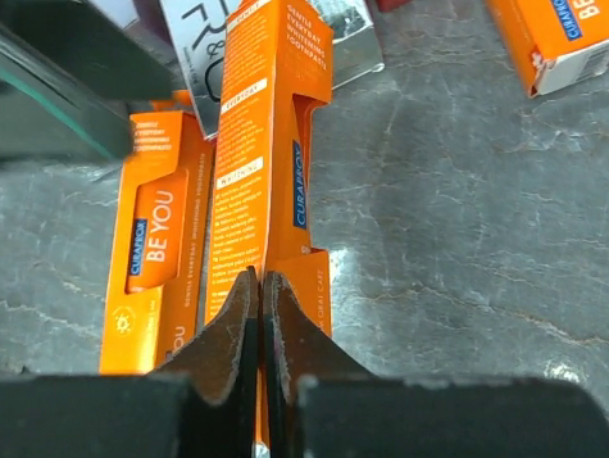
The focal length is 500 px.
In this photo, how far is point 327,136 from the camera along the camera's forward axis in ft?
0.89

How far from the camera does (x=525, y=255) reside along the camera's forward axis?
0.766ft

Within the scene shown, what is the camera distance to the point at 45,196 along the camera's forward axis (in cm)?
33.7

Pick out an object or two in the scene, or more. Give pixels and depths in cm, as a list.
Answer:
- flat orange carton [149, 277]: 26.8 cm

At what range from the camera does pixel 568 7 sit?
20.3 centimetres

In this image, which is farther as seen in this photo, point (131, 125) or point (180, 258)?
point (180, 258)

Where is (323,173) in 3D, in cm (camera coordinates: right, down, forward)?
(1.0, -3.0, 27.0)

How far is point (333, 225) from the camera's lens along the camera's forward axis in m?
0.27

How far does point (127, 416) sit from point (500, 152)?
239mm

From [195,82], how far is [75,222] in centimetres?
13.8

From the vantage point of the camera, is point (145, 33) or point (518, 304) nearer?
point (518, 304)

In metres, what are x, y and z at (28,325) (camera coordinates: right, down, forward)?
(-0.187, 0.065, 0.328)

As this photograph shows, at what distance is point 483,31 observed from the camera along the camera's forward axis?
0.25 metres

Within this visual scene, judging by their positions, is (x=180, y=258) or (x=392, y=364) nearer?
(x=392, y=364)

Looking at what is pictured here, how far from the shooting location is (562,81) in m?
0.22

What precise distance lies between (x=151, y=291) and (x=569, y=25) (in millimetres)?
225

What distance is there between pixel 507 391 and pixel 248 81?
159 mm

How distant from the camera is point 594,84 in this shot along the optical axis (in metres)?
0.23
